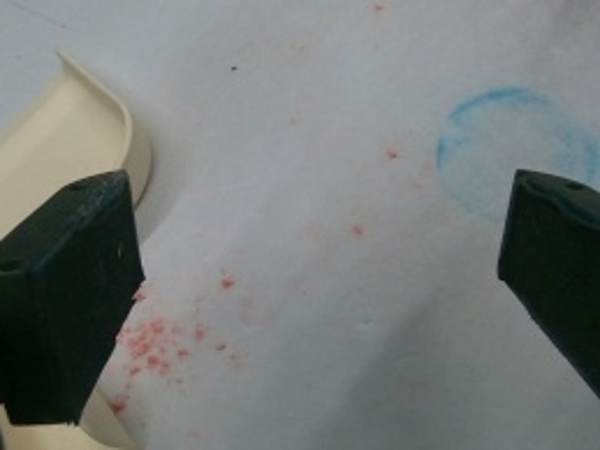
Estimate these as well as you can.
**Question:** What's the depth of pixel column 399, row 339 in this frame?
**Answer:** 13.9 cm

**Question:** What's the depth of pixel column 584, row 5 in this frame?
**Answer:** 17.2 cm

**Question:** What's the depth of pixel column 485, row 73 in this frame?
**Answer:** 17.2 cm

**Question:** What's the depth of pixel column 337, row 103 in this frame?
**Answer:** 18.5 cm

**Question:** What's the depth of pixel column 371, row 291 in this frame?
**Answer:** 14.8 cm

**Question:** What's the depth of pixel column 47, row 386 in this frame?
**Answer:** 7.4 cm

